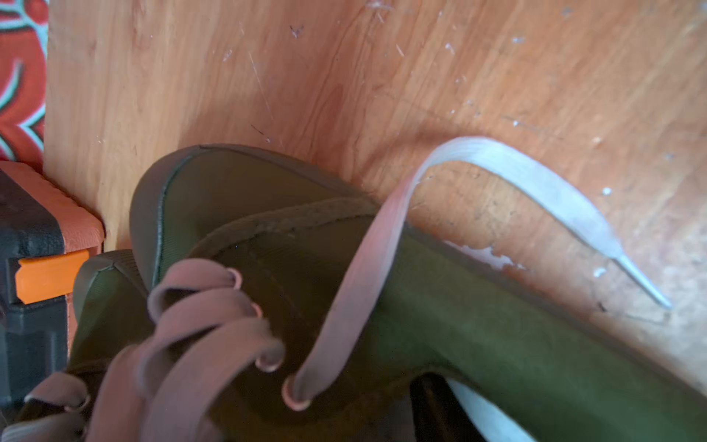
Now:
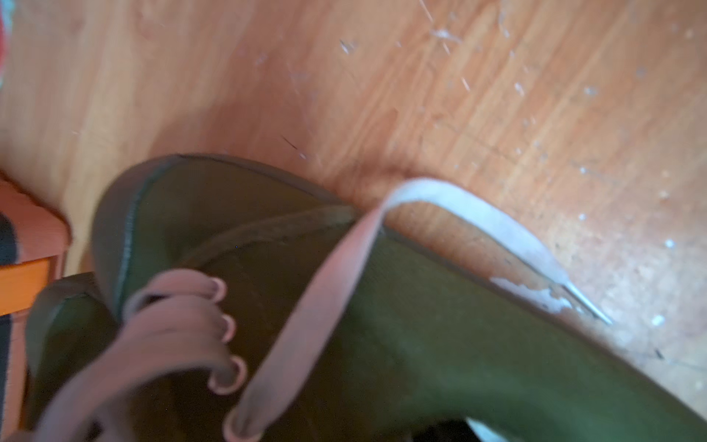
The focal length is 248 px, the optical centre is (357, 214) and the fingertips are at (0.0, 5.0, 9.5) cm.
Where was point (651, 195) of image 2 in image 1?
[585, 141]
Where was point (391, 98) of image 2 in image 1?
[336, 74]
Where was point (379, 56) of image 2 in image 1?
[323, 36]
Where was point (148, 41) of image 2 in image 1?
[142, 52]
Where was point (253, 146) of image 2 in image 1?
[229, 136]
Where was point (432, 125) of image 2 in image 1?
[373, 96]
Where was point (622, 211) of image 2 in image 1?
[556, 162]
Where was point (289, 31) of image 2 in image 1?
[248, 24]
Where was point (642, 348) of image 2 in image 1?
[585, 302]
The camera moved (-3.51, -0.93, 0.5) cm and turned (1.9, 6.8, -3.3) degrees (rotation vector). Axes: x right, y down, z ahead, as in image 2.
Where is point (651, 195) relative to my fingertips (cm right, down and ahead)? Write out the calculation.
In image 1: (585, 141)
Lens distortion: small
Without the rotation = (585, 141) rotated by (-1.9, -6.8, 3.3) degrees = (537, 167)
Disparity in x = 537 − 651 = -114 px
Pixels from centre = 537 − 357 = 180 px
Depth = (focal length × move right − pixels from centre × move ahead) ÷ disparity = (248 × (-3.51) − 180 × 0.5) ÷ (-114) = (-870.48 − 90) ÷ (-114) = -960.48 ÷ (-114) = 8.4 cm
Right of the camera = (x − centre x) × depth ÷ focal length = (651 − 357) × 8.4 ÷ 248 = 10.0 cm
Down from the camera = (y − centre y) × depth ÷ focal length = (195 − 214) × 8.4 ÷ 248 = -0.6 cm
Offset = (right, down, depth) − fingertips = (10.0, -0.6, 8.4) − (0.0, 5.0, 9.5) = (10.0, -5.6, -1.1) cm
Would closing now pinch that exact spot? no
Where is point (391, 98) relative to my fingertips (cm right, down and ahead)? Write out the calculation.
In image 1: (336, 74)
Lens distortion: small
Without the rotation = (336, 74) rotated by (-1.9, -6.8, 3.3) degrees = (314, 81)
Disparity in x = 314 − 391 = -77 px
Pixels from centre = 314 − 357 = -43 px
Depth = (focal length × move right − pixels from centre × move ahead) ÷ disparity = (248 × (-3.51) − (-43) × 0.5) ÷ (-77) = (-870.48 − (-21.5)) ÷ (-77) = -848.98 ÷ (-77) = 11.0 cm
Right of the camera ≈ 1.5 cm
Down from the camera ≈ -4.8 cm
Offset = (right, down, depth) − fingertips = (1.5, -4.8, 11.0) − (0.0, 5.0, 9.5) = (1.5, -9.8, 1.5) cm
Would closing now pinch that exact spot? no
